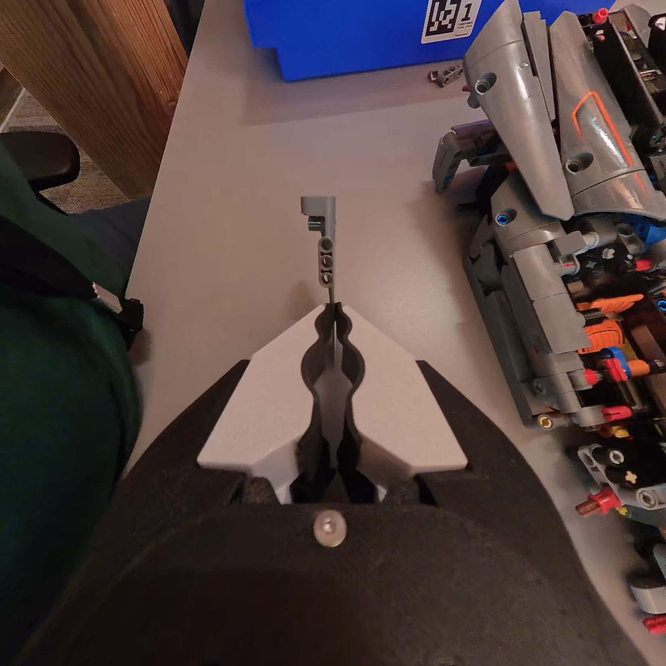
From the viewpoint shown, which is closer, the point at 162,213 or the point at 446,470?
the point at 446,470

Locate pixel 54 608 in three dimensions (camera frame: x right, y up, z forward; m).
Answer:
(-0.126, -0.124, 0.127)

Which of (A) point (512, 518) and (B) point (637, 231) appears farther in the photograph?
(B) point (637, 231)

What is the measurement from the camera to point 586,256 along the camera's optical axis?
137 millimetres

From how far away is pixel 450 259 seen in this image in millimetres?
180

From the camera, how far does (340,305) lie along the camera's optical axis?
5.04 inches

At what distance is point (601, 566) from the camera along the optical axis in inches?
4.91

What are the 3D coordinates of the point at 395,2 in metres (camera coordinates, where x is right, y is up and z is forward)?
(0.045, 0.237, 0.201)

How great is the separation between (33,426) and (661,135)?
0.942 feet

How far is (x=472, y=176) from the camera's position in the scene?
202 mm

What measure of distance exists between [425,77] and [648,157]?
0.649 ft

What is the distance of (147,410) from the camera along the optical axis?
15.7 centimetres

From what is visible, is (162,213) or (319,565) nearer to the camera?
(319,565)

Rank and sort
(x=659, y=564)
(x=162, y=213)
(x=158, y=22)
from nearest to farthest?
1. (x=659, y=564)
2. (x=162, y=213)
3. (x=158, y=22)

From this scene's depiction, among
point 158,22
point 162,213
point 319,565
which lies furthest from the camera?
point 158,22

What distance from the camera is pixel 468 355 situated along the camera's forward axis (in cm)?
15.9

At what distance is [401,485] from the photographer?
59 millimetres

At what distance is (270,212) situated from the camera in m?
0.20

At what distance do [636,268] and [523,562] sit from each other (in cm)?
13.8

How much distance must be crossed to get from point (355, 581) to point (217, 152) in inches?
10.63

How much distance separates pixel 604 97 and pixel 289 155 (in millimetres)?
182

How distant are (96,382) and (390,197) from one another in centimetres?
21.1

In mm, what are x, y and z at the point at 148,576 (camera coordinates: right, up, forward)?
(-28, -38, 44)
